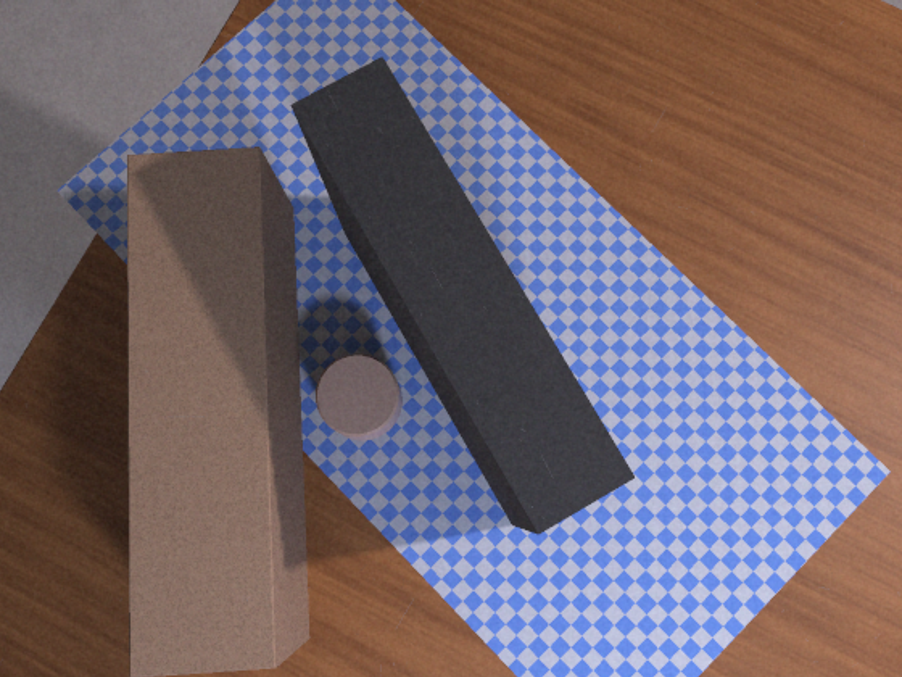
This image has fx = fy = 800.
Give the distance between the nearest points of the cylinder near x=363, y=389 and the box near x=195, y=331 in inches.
0.5
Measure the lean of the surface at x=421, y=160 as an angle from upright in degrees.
90
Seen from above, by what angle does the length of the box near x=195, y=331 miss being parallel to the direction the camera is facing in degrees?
1
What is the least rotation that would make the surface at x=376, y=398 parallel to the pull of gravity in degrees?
90
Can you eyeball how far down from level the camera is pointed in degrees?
78
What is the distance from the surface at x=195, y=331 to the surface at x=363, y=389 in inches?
3.9
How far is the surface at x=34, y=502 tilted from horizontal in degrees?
0
